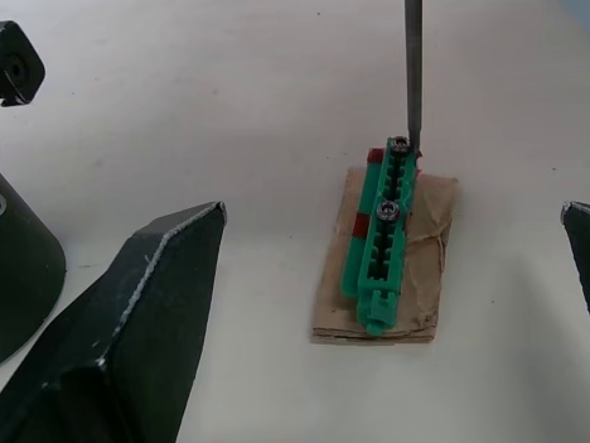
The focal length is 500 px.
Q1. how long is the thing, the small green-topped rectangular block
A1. 4.7 centimetres

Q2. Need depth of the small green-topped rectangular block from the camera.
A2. 11.0 centimetres

